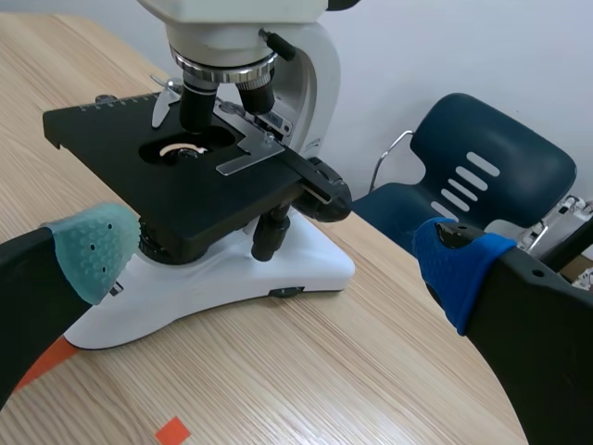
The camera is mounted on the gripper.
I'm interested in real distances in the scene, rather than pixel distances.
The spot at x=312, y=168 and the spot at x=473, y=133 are 95.6 cm apart.
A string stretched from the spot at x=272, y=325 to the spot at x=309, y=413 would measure 9.2 cm.
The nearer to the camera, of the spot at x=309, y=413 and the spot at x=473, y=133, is the spot at x=309, y=413.
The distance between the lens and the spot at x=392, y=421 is 35.0 cm.
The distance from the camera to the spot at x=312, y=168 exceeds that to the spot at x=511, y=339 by 20.9 cm.
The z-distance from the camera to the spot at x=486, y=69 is 111.2 cm.
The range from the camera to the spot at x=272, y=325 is 38.3 cm.
